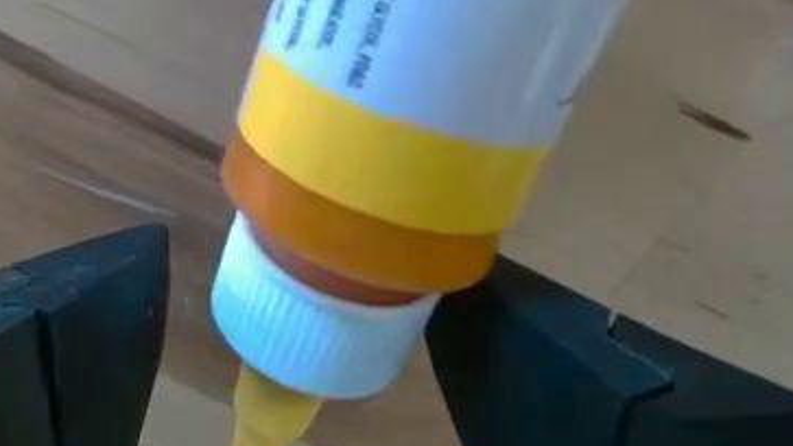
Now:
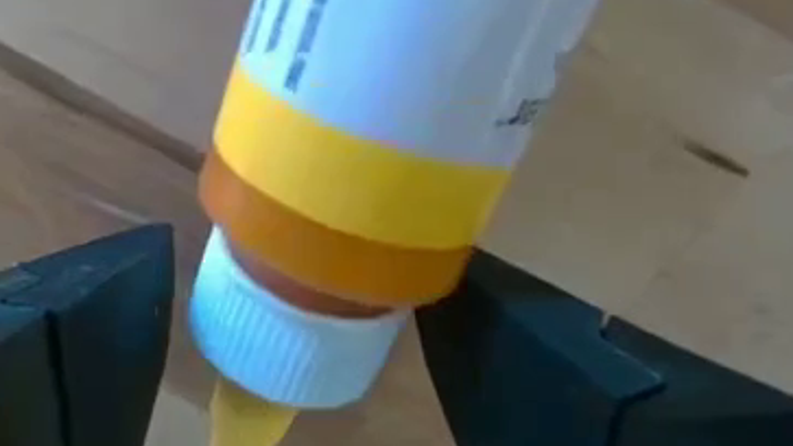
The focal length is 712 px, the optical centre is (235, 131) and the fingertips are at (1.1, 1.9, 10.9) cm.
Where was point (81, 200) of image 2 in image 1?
[71, 183]
